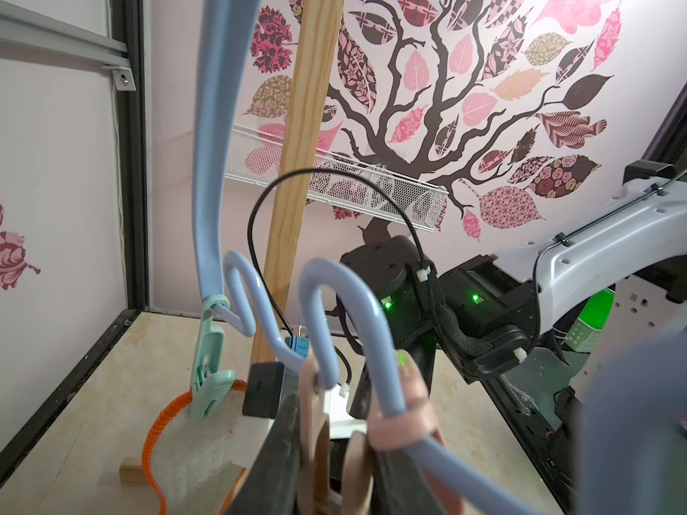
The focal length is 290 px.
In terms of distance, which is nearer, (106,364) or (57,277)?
(57,277)

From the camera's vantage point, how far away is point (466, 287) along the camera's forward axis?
26.3cm

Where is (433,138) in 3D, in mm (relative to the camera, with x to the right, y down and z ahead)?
(177, -222, 572)

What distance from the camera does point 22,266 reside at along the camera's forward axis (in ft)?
1.093

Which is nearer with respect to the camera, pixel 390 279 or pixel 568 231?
pixel 390 279

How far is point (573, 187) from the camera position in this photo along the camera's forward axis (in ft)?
2.184

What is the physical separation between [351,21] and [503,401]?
2.374 feet

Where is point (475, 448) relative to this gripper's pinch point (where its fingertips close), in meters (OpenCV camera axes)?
(0.222, 0.249, 0.404)

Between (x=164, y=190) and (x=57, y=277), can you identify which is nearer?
(x=57, y=277)

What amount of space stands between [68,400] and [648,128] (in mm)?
1158

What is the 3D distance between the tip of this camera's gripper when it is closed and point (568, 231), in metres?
0.281

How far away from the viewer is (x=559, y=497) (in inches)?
18.09

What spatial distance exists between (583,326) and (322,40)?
3.200 feet

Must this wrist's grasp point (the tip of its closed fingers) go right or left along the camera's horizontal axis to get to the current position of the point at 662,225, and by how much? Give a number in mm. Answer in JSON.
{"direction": "right", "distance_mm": 274}

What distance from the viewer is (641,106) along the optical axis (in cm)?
60.8

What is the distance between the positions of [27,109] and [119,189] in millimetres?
211

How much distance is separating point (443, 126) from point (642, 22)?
39.0 cm

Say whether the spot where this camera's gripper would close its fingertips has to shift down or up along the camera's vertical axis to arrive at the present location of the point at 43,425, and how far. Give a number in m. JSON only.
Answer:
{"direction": "down", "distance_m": 0.160}

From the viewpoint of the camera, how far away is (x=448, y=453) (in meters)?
0.077

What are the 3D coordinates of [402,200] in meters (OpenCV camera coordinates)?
(0.123, -0.116, 0.616)

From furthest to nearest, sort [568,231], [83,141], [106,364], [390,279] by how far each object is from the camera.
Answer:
[106,364] > [83,141] > [568,231] > [390,279]

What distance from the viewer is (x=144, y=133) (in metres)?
0.495

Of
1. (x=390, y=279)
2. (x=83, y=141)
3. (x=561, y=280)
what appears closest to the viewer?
(x=390, y=279)

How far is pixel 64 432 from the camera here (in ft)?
1.170

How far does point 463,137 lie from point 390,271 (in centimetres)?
47.6

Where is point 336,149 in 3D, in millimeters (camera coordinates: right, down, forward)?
(-14, -198, 557)

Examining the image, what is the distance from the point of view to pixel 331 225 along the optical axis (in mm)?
626
